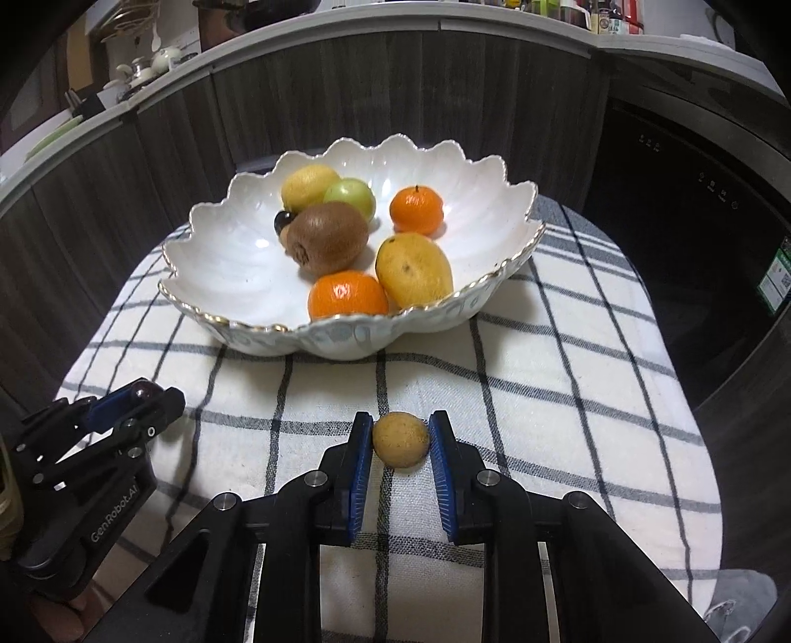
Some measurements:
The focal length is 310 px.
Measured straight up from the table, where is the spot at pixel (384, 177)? It's 3.2 centimeters up.
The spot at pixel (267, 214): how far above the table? It's 2.6 centimeters up.
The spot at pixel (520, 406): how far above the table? It's 0.0 centimeters up.
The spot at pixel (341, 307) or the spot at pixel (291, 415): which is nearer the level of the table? It's the spot at pixel (291, 415).
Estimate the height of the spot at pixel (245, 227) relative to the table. It's 2.8 centimeters up.
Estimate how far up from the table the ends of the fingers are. The tips are 2.7 centimeters up.
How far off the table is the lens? The camera is at 15.0 centimeters.
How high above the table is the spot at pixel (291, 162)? Its height is 6.2 centimeters.
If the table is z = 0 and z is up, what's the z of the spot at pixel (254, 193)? It's 4.9 centimeters up.
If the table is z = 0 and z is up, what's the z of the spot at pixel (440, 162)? It's 5.2 centimeters up.
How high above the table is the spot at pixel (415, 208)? It's 3.6 centimeters up.
